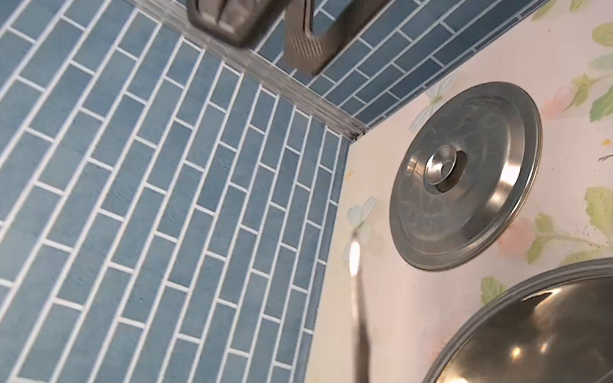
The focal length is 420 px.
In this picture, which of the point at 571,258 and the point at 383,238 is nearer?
the point at 571,258

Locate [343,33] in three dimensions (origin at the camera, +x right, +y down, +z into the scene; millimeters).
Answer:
(14, -54, 150)

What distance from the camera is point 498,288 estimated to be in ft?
1.409

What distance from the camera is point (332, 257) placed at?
0.764 m

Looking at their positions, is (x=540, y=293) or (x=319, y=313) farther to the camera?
(x=319, y=313)

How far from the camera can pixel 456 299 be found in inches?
18.67

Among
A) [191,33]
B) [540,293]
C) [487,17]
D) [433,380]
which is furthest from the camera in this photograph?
[191,33]

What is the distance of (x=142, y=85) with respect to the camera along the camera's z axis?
0.718 meters

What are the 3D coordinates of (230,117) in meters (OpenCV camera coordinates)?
(-0.131, -0.125, 0.779)

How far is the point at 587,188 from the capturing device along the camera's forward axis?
0.377m

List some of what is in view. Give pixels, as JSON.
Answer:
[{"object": "spoon", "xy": [357, 327]}]

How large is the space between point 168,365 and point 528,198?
0.520 metres

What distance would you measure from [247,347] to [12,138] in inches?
16.55

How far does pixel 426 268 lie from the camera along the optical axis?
53.6cm

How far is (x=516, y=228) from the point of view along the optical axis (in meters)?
0.435

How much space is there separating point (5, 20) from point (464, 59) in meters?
0.695

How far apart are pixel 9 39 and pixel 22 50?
0.019m

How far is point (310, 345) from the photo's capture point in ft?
2.416
